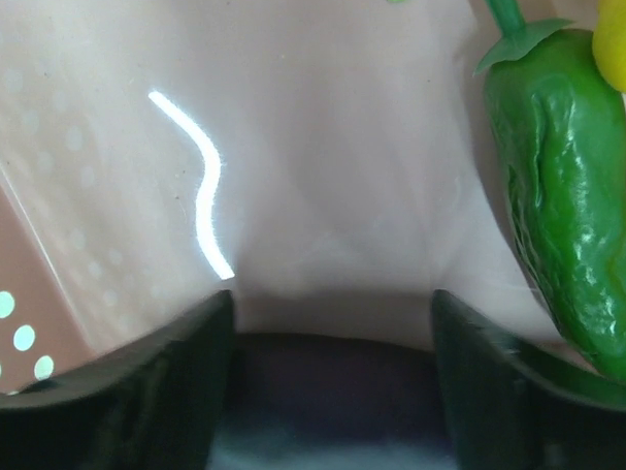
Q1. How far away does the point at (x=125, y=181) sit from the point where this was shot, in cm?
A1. 15 cm

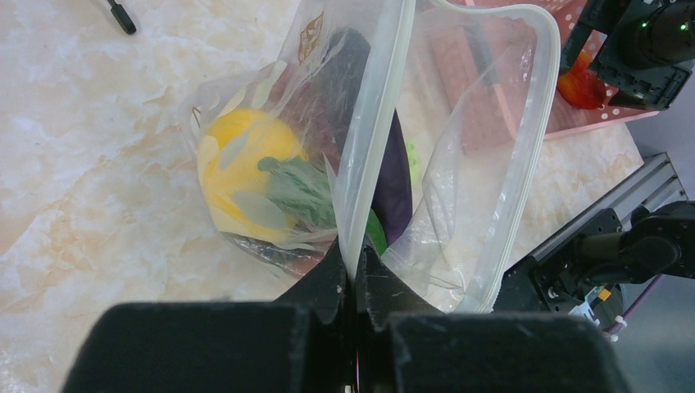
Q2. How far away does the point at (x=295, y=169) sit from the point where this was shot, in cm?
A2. 18 cm

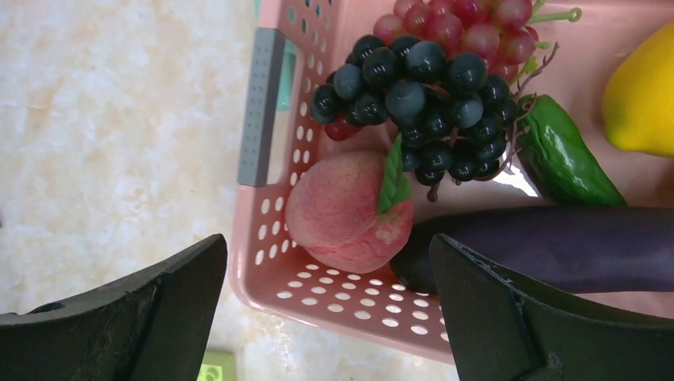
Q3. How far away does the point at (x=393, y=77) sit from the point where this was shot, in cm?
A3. 16 cm

